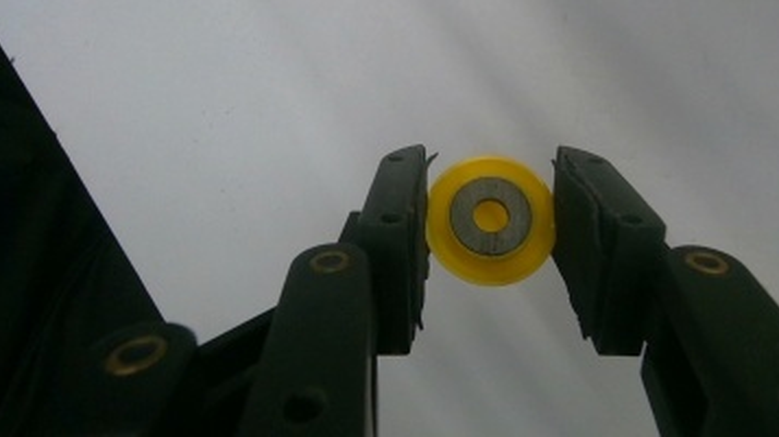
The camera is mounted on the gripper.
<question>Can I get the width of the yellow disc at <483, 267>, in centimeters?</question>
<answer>2.4 centimeters</answer>
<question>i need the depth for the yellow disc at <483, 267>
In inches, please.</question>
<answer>3.5 inches</answer>
